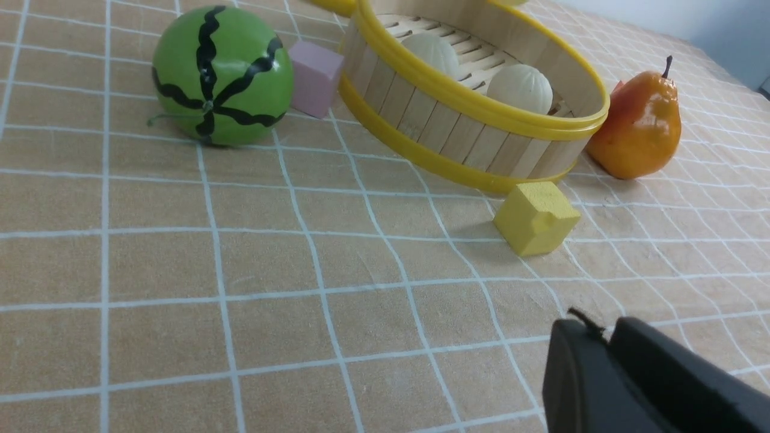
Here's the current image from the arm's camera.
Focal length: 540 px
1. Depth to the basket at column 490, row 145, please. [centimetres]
37.2 cm
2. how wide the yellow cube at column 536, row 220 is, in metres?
0.049 m
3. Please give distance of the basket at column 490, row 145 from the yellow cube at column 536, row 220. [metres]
0.063 m
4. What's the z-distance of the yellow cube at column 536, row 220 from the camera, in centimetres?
34.4 cm
